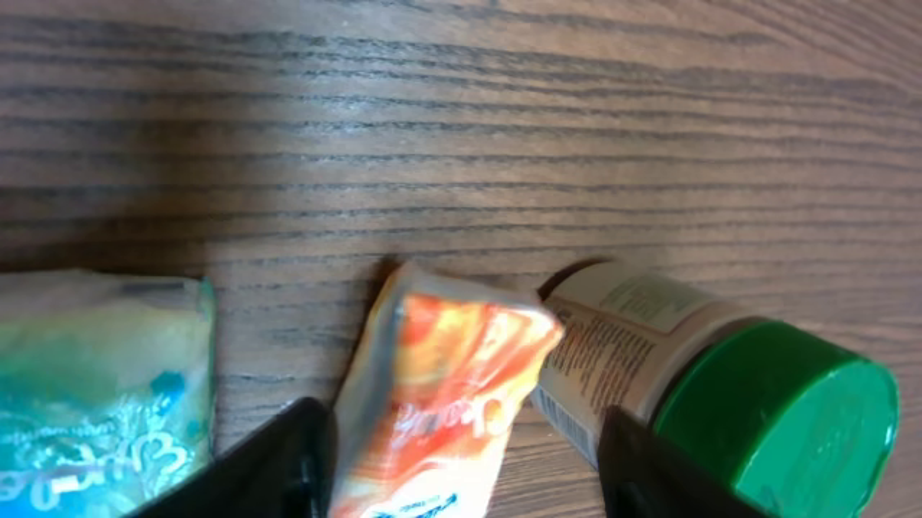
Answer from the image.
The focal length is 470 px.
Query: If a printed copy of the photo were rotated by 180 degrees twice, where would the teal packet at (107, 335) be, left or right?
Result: left
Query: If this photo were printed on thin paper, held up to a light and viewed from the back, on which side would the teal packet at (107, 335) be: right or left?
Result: right
